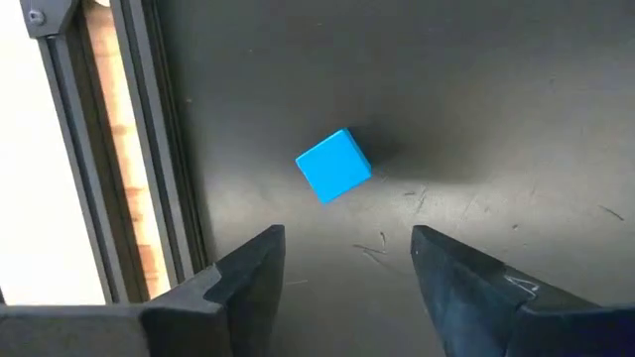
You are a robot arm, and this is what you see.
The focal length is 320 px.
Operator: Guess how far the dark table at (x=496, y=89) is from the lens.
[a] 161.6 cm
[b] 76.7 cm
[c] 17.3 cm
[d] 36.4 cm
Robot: [c] 17.3 cm
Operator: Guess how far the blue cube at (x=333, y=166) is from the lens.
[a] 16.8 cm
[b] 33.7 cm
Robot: [a] 16.8 cm
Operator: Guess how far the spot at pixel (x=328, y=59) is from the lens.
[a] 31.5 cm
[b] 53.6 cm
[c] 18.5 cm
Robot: [c] 18.5 cm
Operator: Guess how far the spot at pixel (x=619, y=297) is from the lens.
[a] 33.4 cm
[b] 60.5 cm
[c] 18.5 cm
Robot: [c] 18.5 cm
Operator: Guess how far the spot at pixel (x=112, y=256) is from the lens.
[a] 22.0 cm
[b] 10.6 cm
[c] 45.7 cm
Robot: [a] 22.0 cm
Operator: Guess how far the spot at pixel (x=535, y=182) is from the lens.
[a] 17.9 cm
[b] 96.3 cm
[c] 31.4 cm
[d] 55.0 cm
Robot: [a] 17.9 cm
